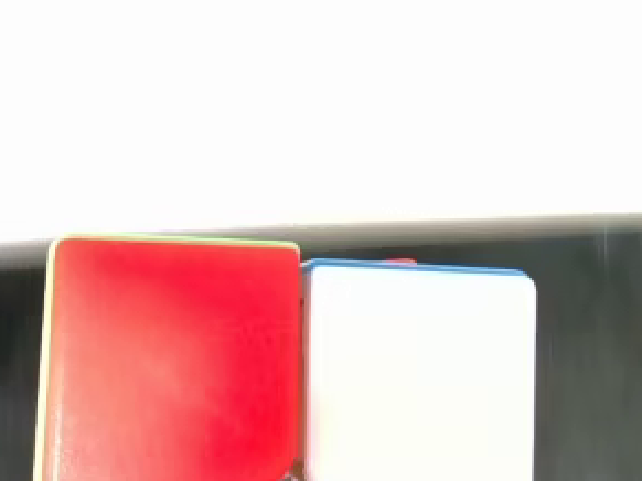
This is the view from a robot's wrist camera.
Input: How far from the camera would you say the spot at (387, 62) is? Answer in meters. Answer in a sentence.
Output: From the lens, the spot at (387, 62) is about 0.233 m away.
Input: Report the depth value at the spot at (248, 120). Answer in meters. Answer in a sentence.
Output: Relative to the camera, the spot at (248, 120) sits at a depth of 0.213 m.
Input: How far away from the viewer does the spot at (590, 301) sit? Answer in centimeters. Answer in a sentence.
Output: From the viewpoint of this photo, the spot at (590, 301) is 32.5 cm away.
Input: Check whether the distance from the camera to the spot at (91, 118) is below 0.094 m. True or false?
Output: false
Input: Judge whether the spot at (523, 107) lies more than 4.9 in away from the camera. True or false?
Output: true
